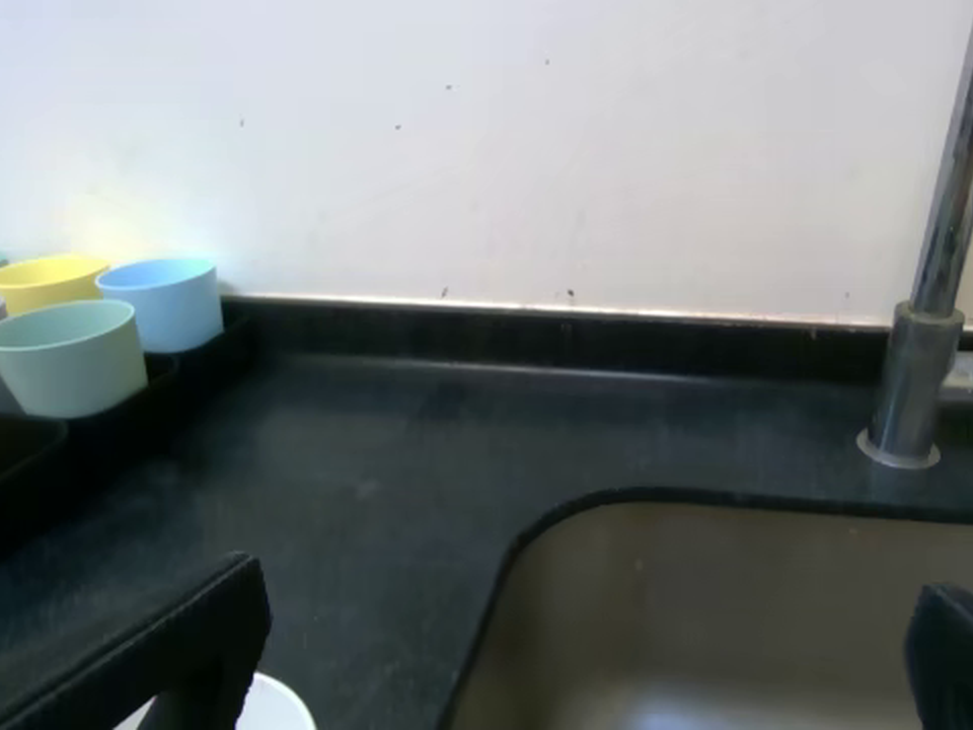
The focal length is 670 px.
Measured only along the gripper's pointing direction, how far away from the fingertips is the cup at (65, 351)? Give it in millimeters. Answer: About 258 mm.
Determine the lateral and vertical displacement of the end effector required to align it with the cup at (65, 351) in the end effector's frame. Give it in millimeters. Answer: Left: 300 mm, down: 90 mm.
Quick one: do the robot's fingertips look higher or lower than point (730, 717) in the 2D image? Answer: Higher.
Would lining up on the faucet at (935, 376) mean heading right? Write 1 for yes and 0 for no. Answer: 1
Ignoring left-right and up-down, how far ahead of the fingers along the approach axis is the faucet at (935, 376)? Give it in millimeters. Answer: About 266 mm.
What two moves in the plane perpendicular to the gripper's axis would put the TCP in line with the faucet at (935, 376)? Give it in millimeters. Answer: Right: 194 mm, down: 105 mm.
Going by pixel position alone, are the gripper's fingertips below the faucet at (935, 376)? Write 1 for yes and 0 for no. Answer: 1.
